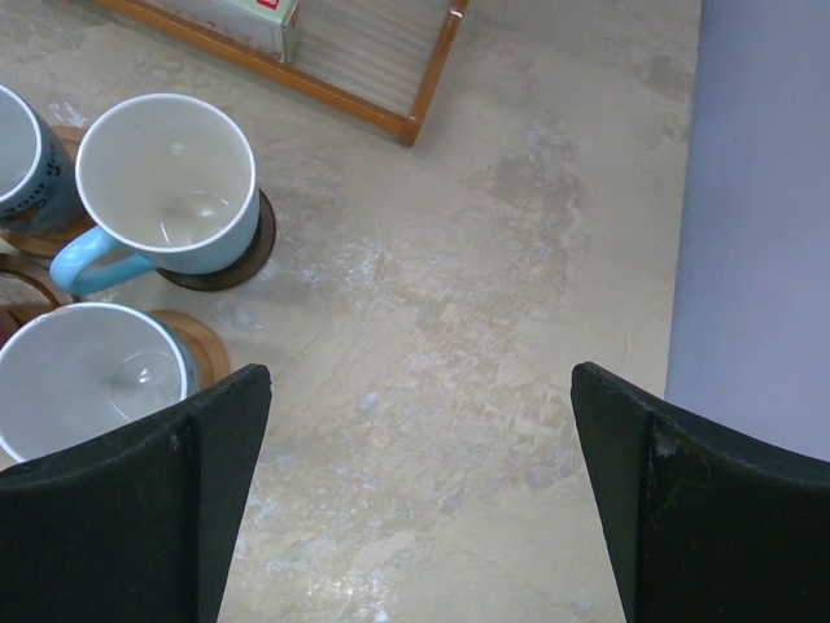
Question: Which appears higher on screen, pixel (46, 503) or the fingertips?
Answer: the fingertips

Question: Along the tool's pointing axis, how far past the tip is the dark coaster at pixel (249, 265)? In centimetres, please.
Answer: around 17 centimetres

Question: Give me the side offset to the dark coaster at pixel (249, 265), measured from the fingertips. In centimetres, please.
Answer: left: 12 centimetres

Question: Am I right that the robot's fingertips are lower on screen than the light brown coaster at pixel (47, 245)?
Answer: yes

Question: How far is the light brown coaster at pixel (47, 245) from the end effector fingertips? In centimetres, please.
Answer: around 30 centimetres

